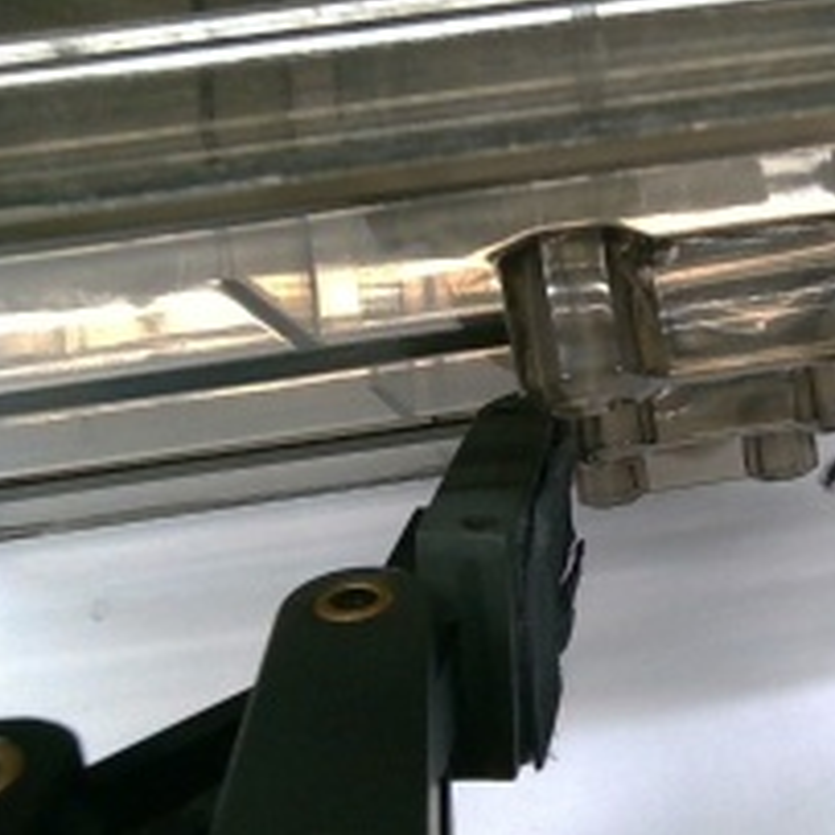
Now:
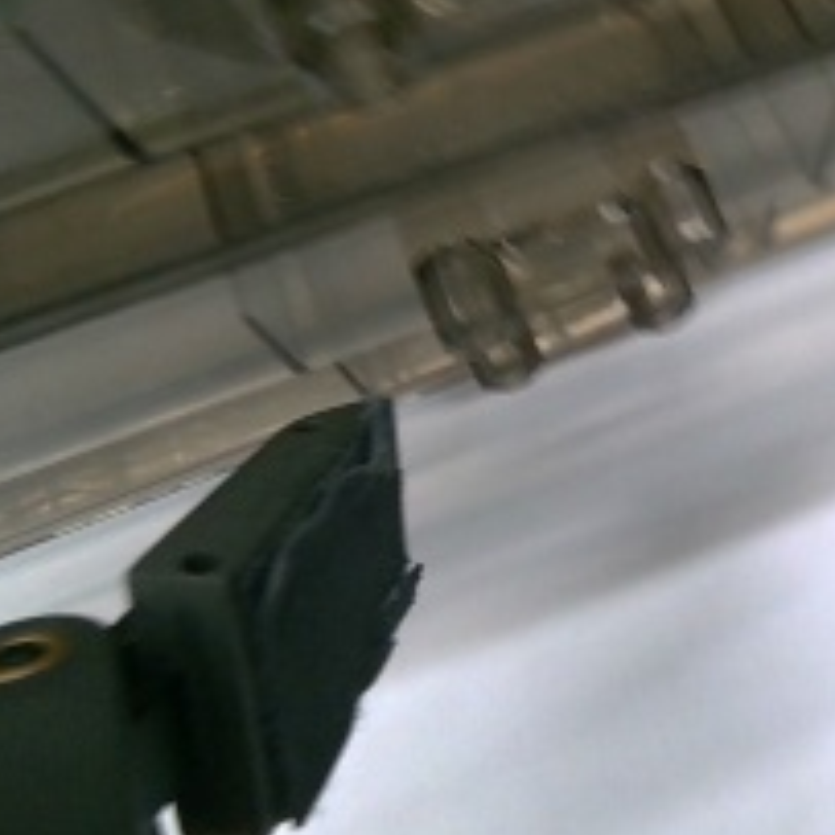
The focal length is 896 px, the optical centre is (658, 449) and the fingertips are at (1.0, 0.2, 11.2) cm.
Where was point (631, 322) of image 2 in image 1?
[744, 465]
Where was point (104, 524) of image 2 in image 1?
[163, 522]
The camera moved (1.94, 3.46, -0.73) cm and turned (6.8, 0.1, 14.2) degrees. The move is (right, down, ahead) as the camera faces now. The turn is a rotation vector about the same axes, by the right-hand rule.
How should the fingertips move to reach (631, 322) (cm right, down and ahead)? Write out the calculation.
Same point in image 1: (744, 465)
Lens distortion: small
Corrected for the turn = (744, 465) rotated by (-6.8, -0.1, -14.2) degrees = (758, 549)
Disparity in y = 549 - 322 = 227 px
Pixels from centre = 549 - 449 = 100 px
Depth = (focal length * move down - pixels from centre * move ahead) / disparity = (896 * 3.46 - 100 * (-0.73)) / 227 = (3100.16 - (-73)) / 227 = 3173.16 / 227 = 14.0 cm
Right of the camera = (x - centre x) * depth / focal length = (631 - 658) * 14.0 / 896 = -0.4 cm
Down from the camera = (y - centre y) * depth / focal length = (322 - 449) * 14.0 / 896 = -2.0 cm
Offset = (right, down, depth) - fingertips = (-0.4, -2.0, 14.0) - (1.0, 0.2, 11.2) = (-1.4, -2.2, 2.8) cm
Would the fingertips close on that exact spot? no
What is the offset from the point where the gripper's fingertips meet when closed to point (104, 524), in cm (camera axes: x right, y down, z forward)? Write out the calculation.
Same point in image 1: (163, 522)
Lens distortion: small
Corrected for the turn = (163, 522) rotated by (-6.8, -0.1, -14.2) degrees = (196, 753)
Disparity in y = 753 - 524 = 229 px
Pixels from centre = 753 - 449 = 304 px
Depth = (focal length * move down - pixels from centre * move ahead) / disparity = (896 * 3.46 - 304 * (-0.73)) / 229 = (3100.16 - (-221.92)) / 229 = 3322.08 / 229 = 14.5 cm
Right of the camera = (x - centre x) * depth / focal length = (104 - 658) * 14.5 / 896 = -9.0 cm
Down from the camera = (y - centre y) * depth / focal length = (524 - 449) * 14.5 / 896 = 1.2 cm
Offset = (right, down, depth) - fingertips = (-9.0, 1.2, 14.5) - (1.0, 0.2, 11.2) = (-10.0, 1.0, 3.3) cm
Would the fingertips close on that exact spot? no
